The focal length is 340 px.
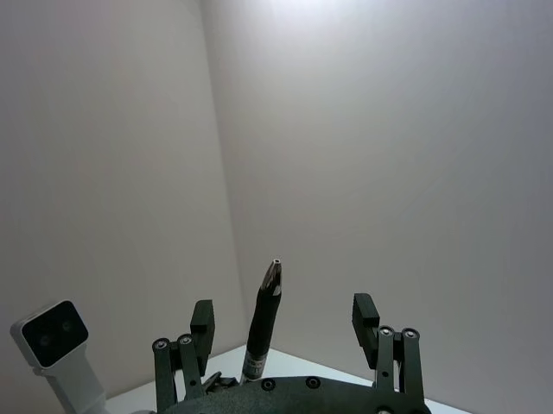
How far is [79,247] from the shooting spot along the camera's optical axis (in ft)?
2.316

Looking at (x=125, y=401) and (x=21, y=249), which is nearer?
(x=21, y=249)

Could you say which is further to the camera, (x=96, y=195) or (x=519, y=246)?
(x=96, y=195)

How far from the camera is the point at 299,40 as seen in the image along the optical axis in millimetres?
688

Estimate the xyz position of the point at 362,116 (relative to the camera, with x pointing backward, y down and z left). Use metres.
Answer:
(-0.613, -0.165, -0.159)

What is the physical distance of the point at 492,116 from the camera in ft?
1.534

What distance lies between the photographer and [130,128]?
781 mm

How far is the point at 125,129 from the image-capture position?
0.774 meters

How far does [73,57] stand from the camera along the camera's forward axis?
712mm

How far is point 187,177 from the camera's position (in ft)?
2.820

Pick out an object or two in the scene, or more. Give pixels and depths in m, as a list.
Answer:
- pen (262, 325): 0.164 m

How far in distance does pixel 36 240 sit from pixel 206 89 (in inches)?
21.01

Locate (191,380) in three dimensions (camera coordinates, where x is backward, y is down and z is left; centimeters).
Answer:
(-12.4, 6.4, 3.0)

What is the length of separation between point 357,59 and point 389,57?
6.2 cm

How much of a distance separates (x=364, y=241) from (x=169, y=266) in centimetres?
46.3

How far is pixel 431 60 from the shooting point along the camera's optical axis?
0.514 metres

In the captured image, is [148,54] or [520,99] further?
[148,54]

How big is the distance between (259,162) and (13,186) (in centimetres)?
50.3
